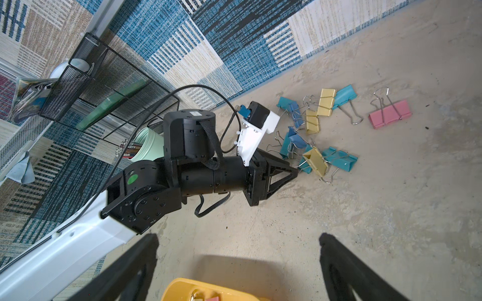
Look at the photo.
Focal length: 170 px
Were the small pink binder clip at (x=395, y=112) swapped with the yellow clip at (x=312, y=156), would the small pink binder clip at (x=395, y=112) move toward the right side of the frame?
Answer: no
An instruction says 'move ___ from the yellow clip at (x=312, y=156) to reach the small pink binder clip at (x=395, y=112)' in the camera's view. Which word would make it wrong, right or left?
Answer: left
